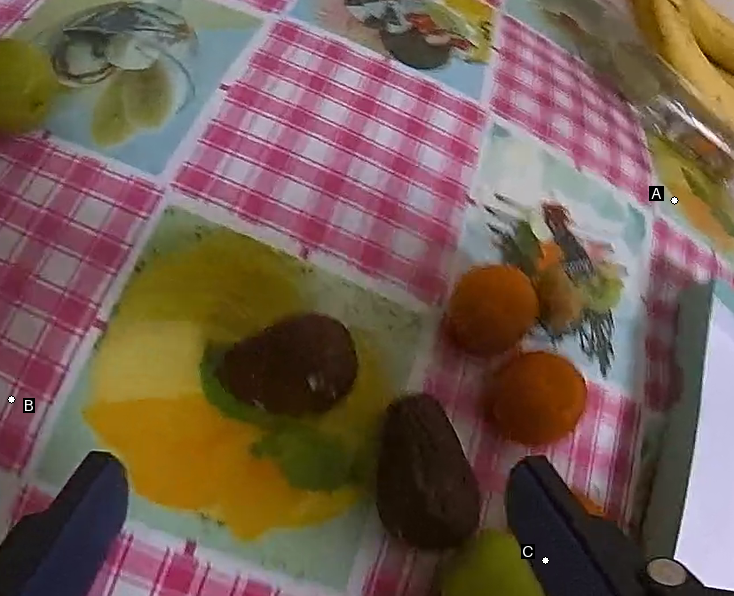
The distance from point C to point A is 11.9 inches.
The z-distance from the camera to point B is 6.0 inches.
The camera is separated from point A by 12.5 inches.
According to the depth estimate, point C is 3.8 inches from the camera.
